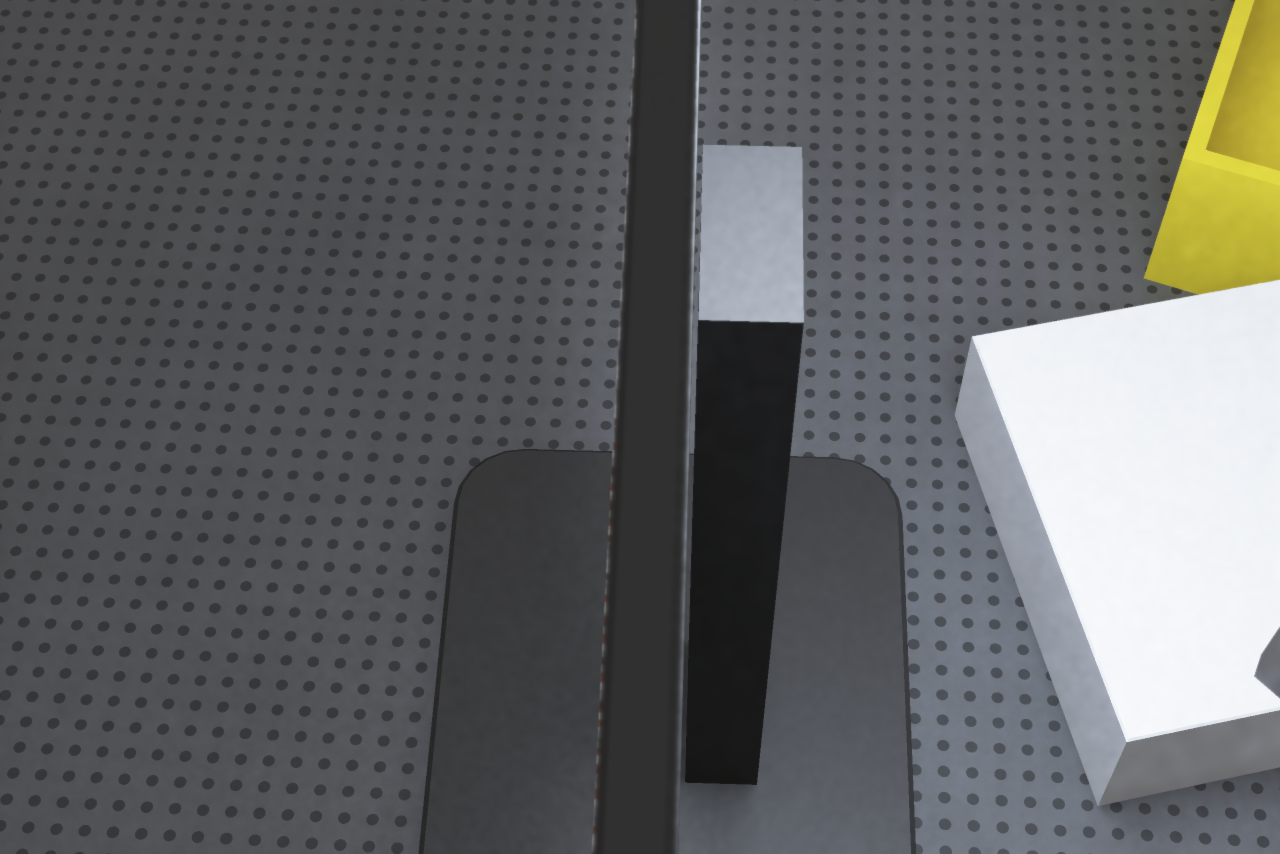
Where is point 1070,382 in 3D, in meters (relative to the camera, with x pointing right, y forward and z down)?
(0.158, 0.749, -0.016)

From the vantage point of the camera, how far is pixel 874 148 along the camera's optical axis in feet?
2.90

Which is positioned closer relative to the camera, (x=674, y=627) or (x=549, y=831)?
(x=674, y=627)

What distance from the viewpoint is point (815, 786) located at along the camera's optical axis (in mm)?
710

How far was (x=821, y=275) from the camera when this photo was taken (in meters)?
0.85

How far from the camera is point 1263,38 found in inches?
36.00

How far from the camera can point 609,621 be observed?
21.6cm

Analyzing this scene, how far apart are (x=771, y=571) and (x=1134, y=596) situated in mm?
175

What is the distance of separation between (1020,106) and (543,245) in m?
0.22

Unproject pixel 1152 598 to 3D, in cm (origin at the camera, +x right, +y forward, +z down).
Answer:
(17.5, 70.0, 5.9)

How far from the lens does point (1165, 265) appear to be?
32.80 inches

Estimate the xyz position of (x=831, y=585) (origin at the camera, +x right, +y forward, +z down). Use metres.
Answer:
(0.071, 0.754, 0.058)

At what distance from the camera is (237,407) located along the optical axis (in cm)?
81.1

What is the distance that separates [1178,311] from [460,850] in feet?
1.08

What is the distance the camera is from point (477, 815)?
27.75 inches

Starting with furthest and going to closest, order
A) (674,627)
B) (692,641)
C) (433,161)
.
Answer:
1. (433,161)
2. (692,641)
3. (674,627)

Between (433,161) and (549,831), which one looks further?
(433,161)

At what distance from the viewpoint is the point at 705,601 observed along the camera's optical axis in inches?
23.68

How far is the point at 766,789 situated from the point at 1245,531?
7.47 inches

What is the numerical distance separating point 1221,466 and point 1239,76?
248mm

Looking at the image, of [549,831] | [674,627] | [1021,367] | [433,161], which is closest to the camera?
[674,627]

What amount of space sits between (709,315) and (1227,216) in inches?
14.98
